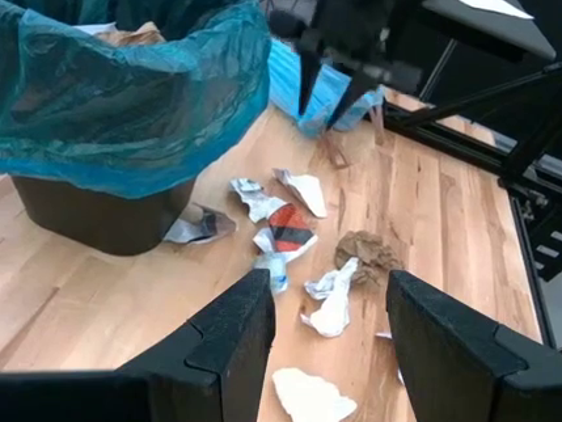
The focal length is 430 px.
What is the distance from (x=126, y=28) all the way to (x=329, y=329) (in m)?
0.375

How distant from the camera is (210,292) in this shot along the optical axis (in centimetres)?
44.5

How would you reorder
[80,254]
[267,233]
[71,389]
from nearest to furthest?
[71,389], [80,254], [267,233]

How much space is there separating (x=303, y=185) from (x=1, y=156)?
0.366 meters

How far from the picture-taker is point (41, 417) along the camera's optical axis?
35 mm

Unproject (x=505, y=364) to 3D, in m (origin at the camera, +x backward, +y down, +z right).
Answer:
(-0.060, 0.022, 0.033)

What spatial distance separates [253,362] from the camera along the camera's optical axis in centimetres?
8.4

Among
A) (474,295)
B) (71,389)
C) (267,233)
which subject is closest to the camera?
(71,389)

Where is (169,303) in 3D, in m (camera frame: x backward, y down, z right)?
(-0.423, 0.092, -0.110)

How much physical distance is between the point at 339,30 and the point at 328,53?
0.117ft

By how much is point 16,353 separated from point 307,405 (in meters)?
0.248

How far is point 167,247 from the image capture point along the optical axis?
18.48 inches

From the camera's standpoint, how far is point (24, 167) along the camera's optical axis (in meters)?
0.323

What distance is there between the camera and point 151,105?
0.284 m

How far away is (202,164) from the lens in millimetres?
357

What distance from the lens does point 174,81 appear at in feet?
0.916

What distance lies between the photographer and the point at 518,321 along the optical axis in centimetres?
54.7

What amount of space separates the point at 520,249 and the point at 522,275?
6.3 cm

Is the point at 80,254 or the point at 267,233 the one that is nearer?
the point at 80,254

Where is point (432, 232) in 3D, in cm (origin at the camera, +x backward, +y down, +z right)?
(-62.9, 3.3, 22.8)

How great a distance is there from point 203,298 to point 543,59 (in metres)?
1.087

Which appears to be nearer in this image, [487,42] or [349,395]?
[349,395]

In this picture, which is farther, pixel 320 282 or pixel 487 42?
pixel 487 42
